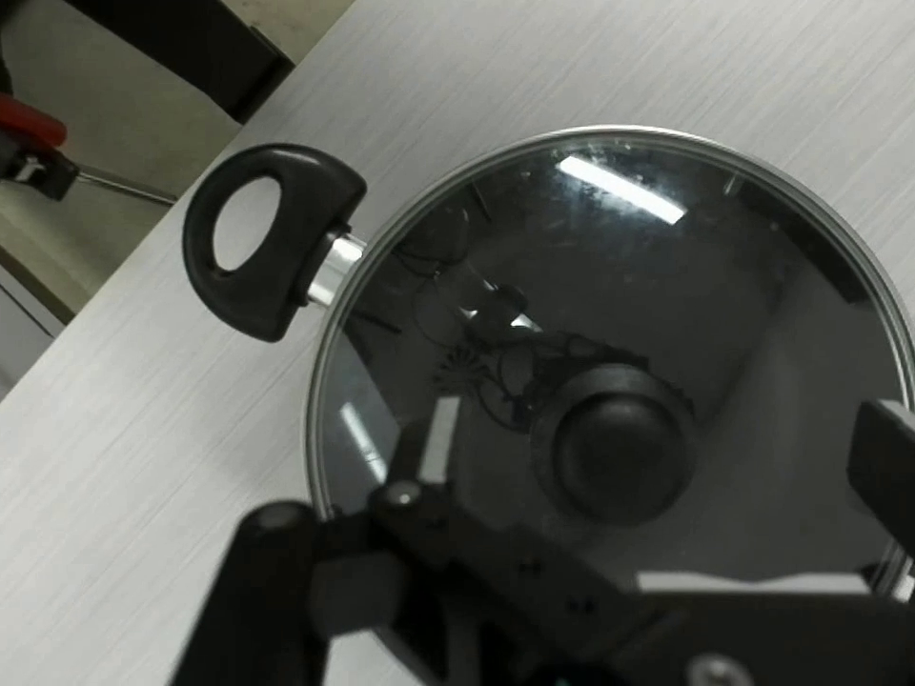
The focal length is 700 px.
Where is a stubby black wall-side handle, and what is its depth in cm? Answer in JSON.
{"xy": [252, 293], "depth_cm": 29.2}
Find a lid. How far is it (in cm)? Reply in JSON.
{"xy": [620, 289], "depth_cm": 28.7}
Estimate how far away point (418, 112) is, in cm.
39.0
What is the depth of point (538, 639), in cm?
8.3
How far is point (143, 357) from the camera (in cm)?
40.4
